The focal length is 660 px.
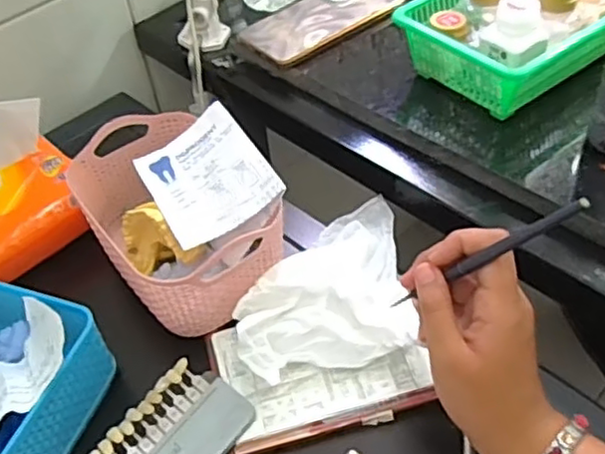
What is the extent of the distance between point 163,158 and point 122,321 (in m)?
0.183

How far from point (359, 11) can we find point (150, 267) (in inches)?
12.48

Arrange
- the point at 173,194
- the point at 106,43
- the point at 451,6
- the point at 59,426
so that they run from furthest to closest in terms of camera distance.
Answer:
the point at 106,43 > the point at 451,6 > the point at 173,194 > the point at 59,426

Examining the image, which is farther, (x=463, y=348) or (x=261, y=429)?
(x=261, y=429)

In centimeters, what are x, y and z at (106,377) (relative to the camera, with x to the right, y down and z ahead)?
(-13.4, 10.2, 44.5)

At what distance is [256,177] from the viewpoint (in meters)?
0.458

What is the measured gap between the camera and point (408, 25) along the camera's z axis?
0.522 m

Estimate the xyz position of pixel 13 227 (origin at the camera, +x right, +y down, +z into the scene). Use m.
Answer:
(-0.227, 0.001, 0.510)

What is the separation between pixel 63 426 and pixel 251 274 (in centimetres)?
15.4

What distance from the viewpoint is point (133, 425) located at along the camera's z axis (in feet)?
1.377

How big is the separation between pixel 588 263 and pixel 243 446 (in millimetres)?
253

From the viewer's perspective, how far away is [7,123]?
49.7 cm

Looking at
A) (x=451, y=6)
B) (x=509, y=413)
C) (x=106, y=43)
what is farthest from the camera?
(x=106, y=43)

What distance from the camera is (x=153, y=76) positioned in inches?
29.56

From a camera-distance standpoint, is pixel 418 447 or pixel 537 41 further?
pixel 537 41

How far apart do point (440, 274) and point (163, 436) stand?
20.1 centimetres

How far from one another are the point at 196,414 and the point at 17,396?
4.29 inches

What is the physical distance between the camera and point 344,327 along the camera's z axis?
44.0cm

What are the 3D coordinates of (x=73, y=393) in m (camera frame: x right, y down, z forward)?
(-0.145, 0.105, 0.412)

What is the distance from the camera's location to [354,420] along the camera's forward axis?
0.417 metres

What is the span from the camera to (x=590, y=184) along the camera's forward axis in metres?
0.483

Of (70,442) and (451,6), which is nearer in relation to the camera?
(70,442)

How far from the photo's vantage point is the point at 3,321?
489mm
